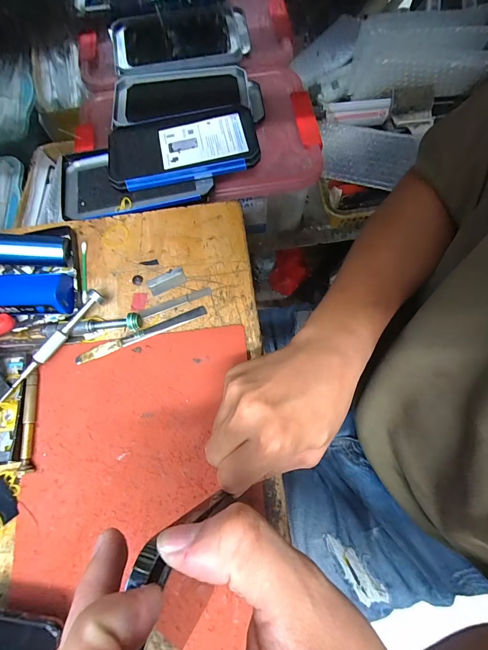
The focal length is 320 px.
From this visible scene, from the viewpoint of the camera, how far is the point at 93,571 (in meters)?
0.118

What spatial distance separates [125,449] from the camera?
27.7 cm

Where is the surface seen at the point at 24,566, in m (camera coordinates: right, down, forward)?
(-0.172, 0.190, 0.251)

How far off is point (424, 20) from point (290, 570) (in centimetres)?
61.2

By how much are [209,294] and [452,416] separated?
25.2cm

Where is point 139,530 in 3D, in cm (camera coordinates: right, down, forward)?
(-8.3, 16.5, 25.7)

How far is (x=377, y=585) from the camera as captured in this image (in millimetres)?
374

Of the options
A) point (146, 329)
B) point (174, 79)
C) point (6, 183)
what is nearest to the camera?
point (146, 329)

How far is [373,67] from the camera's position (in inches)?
17.10

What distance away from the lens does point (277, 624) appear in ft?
0.350

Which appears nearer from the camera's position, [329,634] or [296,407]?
[329,634]

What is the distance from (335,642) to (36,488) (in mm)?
264

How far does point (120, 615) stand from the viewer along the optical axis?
0.094 metres

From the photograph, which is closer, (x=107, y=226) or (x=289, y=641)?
(x=289, y=641)

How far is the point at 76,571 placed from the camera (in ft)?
0.823

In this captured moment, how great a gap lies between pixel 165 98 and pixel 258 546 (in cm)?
49.8

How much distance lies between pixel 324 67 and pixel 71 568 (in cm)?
69.3

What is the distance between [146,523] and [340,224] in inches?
18.80

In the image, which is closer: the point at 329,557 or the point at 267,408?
the point at 267,408

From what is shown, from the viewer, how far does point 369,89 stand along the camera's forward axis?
0.464 metres

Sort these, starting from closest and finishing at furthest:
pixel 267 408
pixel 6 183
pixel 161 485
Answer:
pixel 267 408
pixel 161 485
pixel 6 183

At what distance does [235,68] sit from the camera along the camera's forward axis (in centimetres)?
42.7

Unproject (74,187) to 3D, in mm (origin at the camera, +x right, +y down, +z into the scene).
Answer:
(-202, -164, 382)
